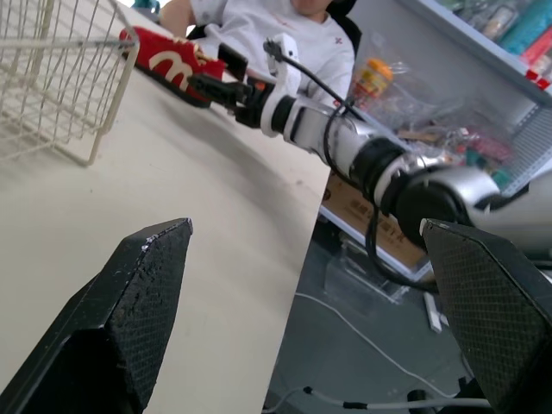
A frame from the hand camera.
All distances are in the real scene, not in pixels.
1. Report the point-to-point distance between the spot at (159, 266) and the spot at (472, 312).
roughly 2.9 inches
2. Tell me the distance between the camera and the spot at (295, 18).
Somewhere near 41.2 inches.
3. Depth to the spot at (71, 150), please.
About 11.1 inches from the camera.
